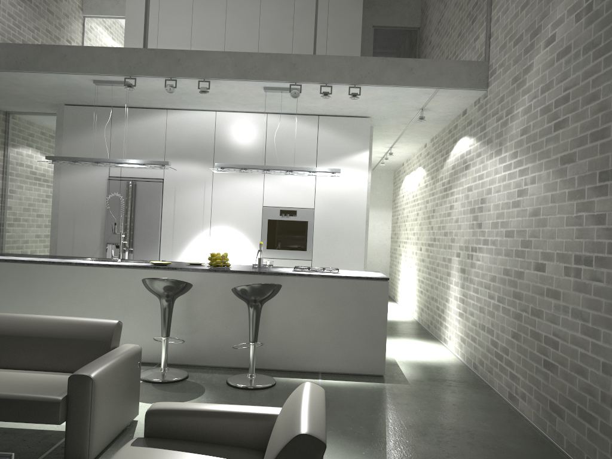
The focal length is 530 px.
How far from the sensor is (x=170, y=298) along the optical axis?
15.7 ft

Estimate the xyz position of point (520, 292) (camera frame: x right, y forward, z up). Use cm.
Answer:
(180, 444, -53)

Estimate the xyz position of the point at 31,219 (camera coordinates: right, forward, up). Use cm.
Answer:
(-411, 793, 15)

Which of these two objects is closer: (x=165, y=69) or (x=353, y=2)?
(x=165, y=69)

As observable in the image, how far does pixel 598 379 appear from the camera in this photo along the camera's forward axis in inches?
125

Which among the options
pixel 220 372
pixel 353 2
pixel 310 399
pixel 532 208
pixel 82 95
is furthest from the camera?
pixel 353 2

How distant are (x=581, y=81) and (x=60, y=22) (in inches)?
353

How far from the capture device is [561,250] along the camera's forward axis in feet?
12.3

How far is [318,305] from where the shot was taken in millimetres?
5257

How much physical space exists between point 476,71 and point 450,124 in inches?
63.4

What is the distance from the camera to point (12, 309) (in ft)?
17.5

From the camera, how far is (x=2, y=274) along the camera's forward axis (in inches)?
210

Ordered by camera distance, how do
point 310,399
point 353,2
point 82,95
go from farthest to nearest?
point 353,2 > point 82,95 > point 310,399

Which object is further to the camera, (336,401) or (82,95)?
(82,95)

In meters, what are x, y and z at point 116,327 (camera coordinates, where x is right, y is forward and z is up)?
(-1.31, 3.67, -0.68)

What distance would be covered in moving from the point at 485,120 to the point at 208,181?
363cm

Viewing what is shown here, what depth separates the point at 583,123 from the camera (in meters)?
3.51

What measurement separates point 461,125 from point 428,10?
3.67m

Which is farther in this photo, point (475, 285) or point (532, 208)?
point (475, 285)

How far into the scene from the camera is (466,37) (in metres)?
6.61

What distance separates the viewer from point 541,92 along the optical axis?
13.9 ft

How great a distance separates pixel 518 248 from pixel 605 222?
139 cm

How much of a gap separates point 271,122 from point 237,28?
3108 millimetres
